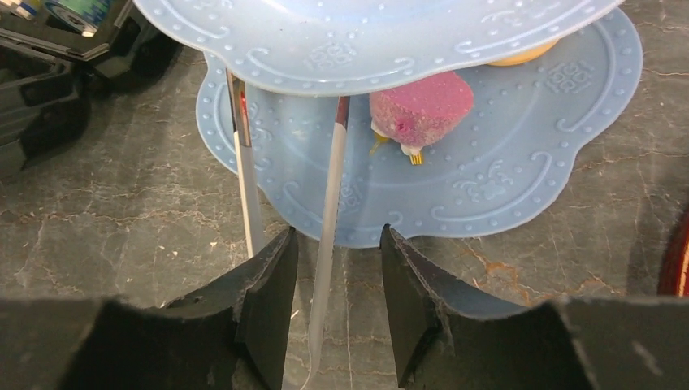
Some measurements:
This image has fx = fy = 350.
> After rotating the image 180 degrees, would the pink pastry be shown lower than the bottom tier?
yes
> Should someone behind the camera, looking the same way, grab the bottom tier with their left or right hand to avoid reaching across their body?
right
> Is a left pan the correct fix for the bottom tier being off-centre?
no
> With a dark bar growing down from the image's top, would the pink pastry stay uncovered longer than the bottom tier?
no
